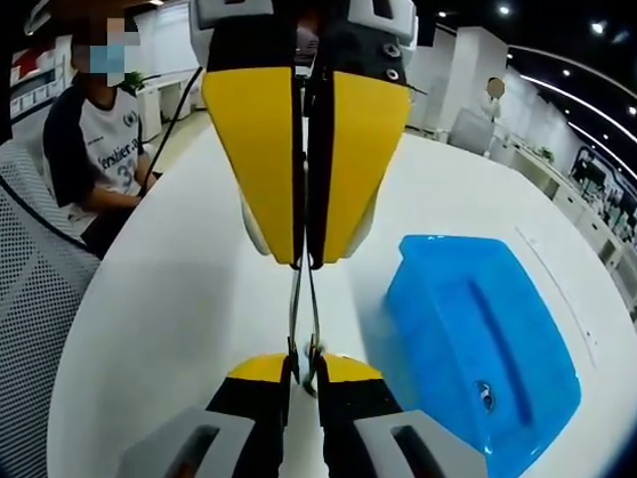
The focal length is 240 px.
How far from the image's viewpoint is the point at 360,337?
15.1 centimetres

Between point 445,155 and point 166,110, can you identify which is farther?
point 166,110

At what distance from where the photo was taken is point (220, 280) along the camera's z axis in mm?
169

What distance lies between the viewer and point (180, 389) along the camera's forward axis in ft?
0.334

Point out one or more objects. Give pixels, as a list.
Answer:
- washer (484, 398)
- person (99, 151)

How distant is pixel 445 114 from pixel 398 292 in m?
4.444

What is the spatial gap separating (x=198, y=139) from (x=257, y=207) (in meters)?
0.453

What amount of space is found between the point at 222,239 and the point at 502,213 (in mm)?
460

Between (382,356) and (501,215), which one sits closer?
(382,356)

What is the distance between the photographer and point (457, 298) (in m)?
0.184

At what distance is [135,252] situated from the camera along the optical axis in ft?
0.561

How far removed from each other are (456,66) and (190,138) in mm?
4173

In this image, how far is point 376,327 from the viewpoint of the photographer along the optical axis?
0.157 m

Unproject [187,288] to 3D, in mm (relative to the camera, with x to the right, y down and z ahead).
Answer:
(-96, 36, 157)

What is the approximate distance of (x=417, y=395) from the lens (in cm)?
11.9

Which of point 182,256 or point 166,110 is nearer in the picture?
point 182,256

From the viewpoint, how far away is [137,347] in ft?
0.368

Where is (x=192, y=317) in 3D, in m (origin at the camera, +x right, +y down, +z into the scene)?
(-0.084, 0.053, 0.140)
